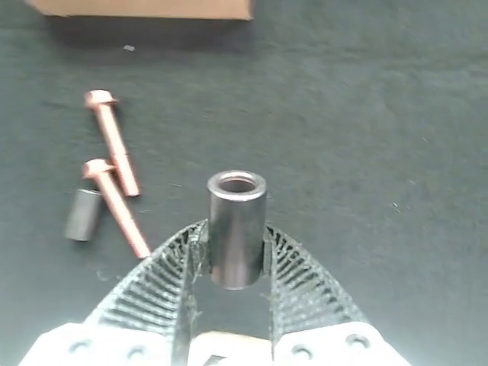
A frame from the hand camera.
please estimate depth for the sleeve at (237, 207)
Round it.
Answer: 11cm, roughly.
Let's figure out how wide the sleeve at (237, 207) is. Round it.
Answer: Around 2cm across.
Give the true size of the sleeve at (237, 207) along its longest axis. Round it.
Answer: Around 4cm, longest side.
